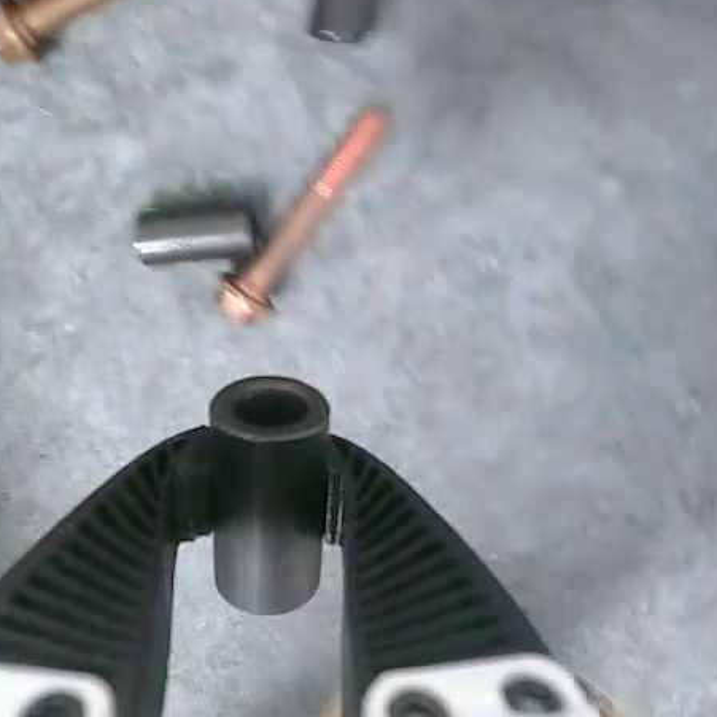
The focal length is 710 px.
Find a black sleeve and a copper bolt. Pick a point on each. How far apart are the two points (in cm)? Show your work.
Black sleeve: pixel (266, 503), depth ≈ 11.7 cm
Copper bolt: pixel (302, 217), depth ≈ 20.9 cm
Gap in the image plane ≈ 6.2 cm
Depth gap = 20.9 − 11.7 = 9.2 cm
Total distance = √(gap in the image plane² + depth gap²) = √(6.2² + 9.2²) = 11.1 cm
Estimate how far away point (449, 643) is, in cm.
8.4
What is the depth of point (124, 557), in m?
0.097
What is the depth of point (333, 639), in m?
0.274
